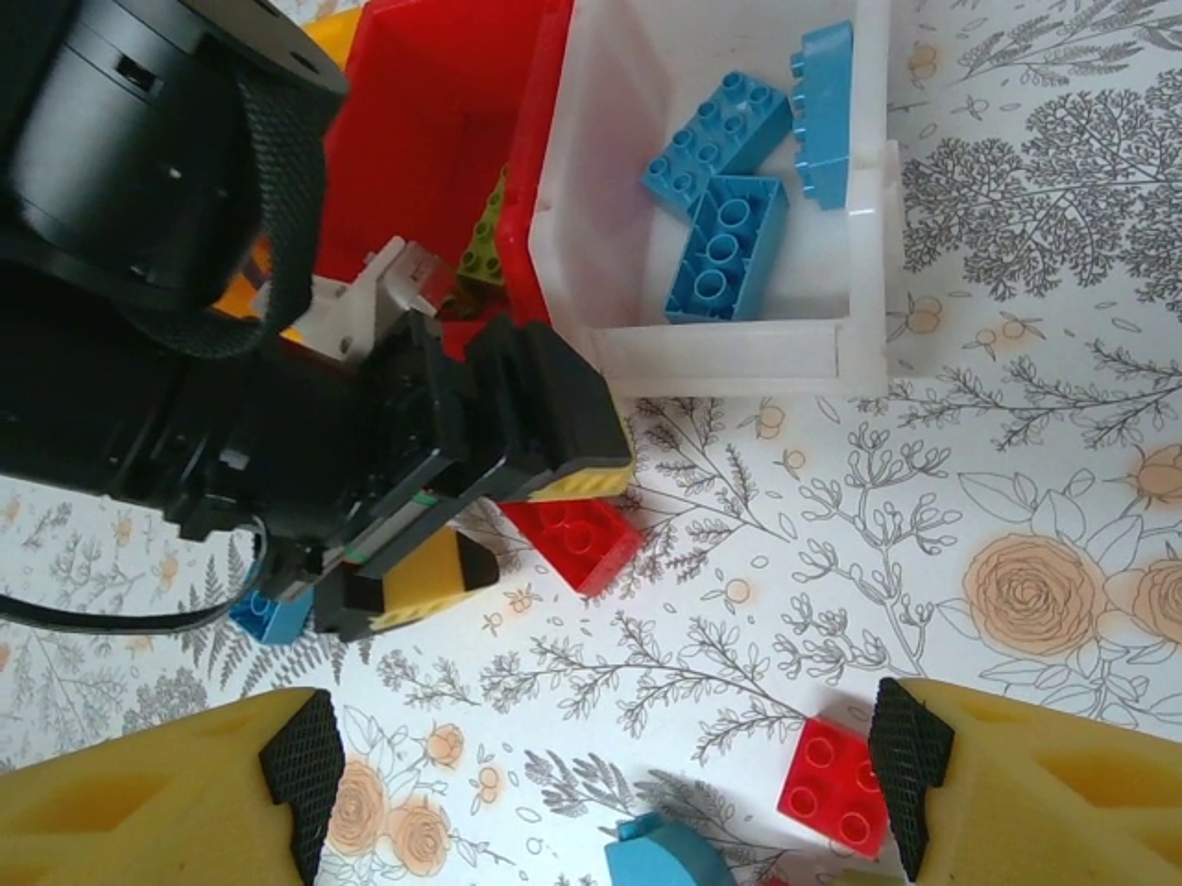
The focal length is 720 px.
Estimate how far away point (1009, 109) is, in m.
0.278
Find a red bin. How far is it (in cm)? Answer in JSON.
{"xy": [434, 167], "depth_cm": 38.9}
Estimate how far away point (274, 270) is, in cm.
15.8
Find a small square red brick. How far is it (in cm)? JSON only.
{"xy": [832, 776], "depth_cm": 22.6}
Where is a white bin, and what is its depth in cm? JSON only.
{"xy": [721, 351], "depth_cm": 25.9}
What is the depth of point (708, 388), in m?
0.268
